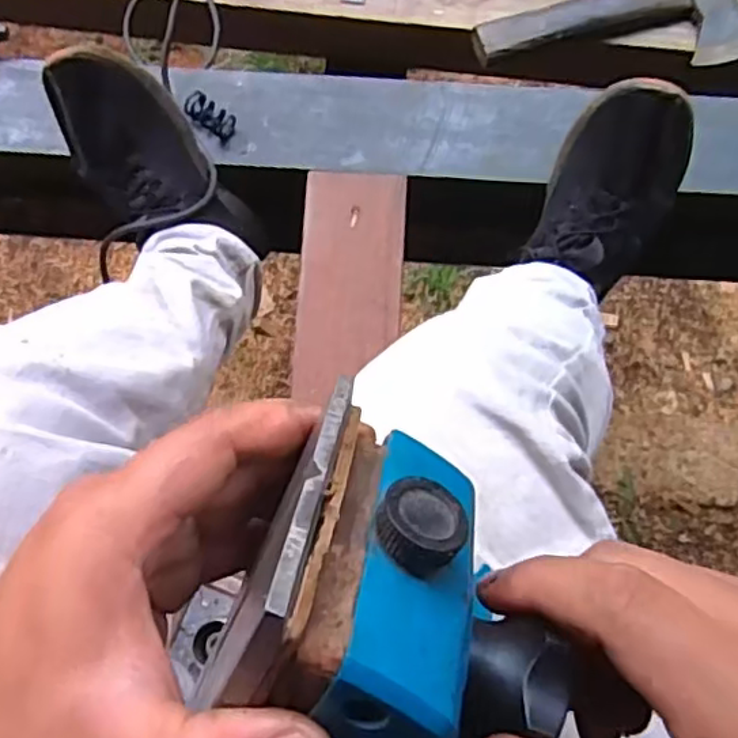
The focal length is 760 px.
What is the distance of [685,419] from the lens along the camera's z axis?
1.58 metres

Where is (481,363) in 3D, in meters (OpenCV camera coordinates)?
(0.049, -0.003, 0.336)

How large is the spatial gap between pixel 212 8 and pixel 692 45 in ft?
1.61

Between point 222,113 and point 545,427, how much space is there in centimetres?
48.8

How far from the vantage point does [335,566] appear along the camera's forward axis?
16.8 centimetres

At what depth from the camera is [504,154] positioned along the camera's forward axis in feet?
2.30

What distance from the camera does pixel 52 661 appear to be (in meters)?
0.18

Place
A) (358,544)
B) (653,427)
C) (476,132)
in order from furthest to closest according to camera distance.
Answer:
(653,427) → (476,132) → (358,544)

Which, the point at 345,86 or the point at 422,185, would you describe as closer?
the point at 345,86

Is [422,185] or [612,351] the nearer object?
[422,185]

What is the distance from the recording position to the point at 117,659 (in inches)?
7.00

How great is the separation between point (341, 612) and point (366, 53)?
79.1 cm

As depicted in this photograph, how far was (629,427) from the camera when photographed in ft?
5.18

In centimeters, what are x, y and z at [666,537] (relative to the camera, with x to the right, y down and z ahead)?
(58.0, 32.8, 152.4)

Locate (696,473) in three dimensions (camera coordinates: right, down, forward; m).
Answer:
(0.646, 0.206, 1.540)

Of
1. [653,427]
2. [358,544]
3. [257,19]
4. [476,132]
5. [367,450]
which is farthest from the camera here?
[653,427]

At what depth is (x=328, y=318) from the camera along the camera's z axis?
0.66 m

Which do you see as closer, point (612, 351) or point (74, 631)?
point (74, 631)

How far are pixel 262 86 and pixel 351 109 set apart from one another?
89 mm

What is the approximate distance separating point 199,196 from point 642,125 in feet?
1.20

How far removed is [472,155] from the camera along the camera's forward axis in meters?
0.69

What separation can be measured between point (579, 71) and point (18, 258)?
4.490 feet

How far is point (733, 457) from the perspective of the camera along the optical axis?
5.068 ft
